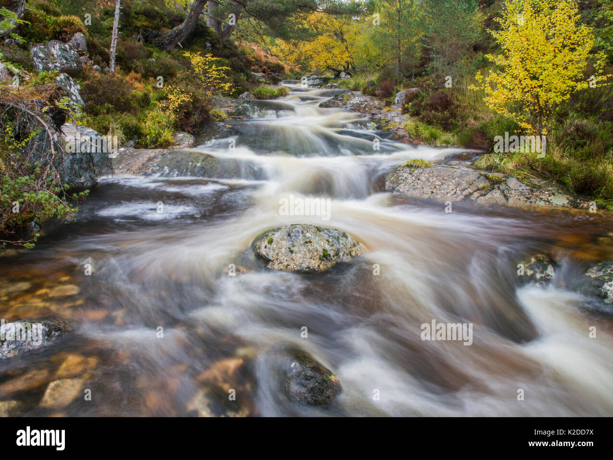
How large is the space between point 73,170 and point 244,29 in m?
28.7

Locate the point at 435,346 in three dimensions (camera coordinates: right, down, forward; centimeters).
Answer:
(152, 137, 367)

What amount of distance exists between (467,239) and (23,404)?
20.7ft

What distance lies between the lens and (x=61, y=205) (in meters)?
4.53

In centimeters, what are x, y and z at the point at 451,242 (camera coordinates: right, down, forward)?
(269, 24, 577)

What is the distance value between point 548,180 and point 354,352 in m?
6.58

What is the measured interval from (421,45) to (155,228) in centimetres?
1970

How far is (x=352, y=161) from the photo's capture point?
1003 centimetres

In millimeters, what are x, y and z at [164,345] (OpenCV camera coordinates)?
(-1525, 1240, 3326)

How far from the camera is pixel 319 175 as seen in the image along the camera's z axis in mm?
8995

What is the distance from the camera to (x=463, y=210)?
6.95 metres

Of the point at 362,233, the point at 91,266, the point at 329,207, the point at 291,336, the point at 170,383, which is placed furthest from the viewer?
the point at 329,207

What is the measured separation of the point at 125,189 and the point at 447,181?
8112mm

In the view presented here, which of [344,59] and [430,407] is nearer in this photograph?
[430,407]

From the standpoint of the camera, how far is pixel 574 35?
6.81 metres

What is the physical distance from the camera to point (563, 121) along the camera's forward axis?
8.53m

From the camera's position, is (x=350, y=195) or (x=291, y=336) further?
(x=350, y=195)

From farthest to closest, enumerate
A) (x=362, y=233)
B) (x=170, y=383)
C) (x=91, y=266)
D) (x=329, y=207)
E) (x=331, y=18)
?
(x=331, y=18) > (x=329, y=207) > (x=362, y=233) > (x=91, y=266) > (x=170, y=383)

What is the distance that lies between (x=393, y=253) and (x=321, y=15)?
3397cm

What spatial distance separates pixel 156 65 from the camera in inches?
584

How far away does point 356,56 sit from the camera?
27.4 m

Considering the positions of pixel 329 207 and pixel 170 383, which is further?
pixel 329 207

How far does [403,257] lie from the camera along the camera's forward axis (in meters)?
5.41
